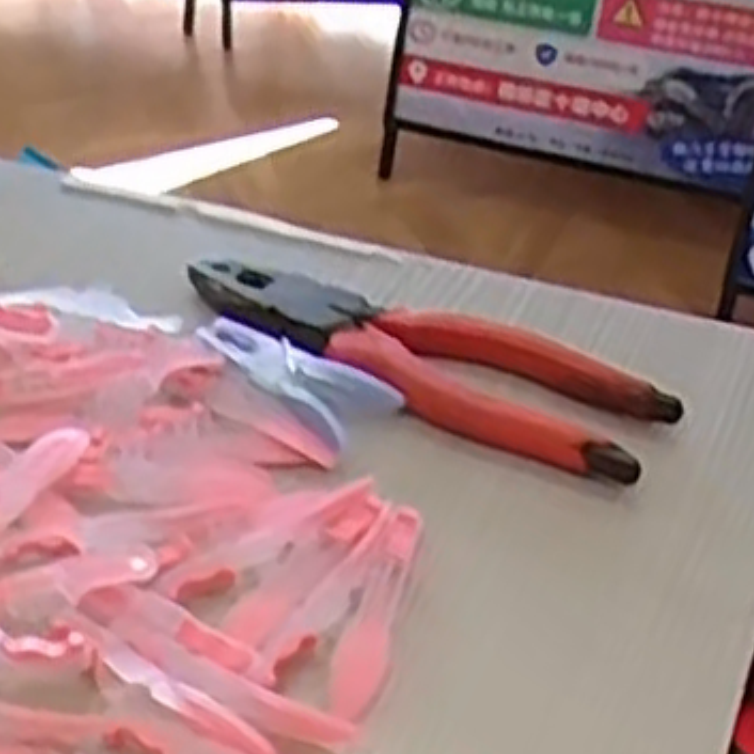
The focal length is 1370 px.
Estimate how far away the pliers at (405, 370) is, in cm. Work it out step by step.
Opposite edges: (193, 265), (676, 423)
True size parallel to the image plane ≈ 18.1 cm
Size in pixels = √((676 - 193)² + (423 - 265)²) = 508 px
Depth = focal length × true size / size in pixels = 1370 × 18.1 / 508 = 48.8 cm
